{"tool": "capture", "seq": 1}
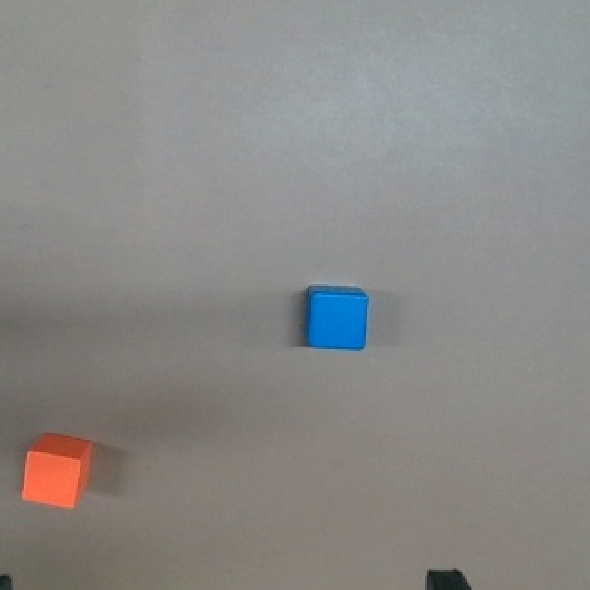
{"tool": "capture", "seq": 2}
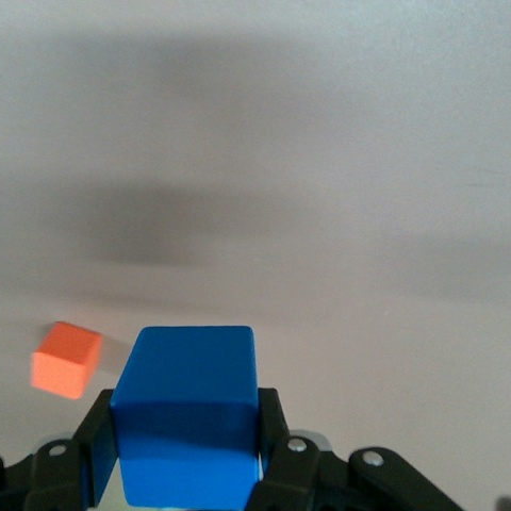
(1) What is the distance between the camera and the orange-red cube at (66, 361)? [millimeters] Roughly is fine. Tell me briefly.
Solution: About 395mm.
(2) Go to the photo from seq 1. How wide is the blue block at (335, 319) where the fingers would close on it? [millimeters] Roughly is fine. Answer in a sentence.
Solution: I'd estimate 53mm.
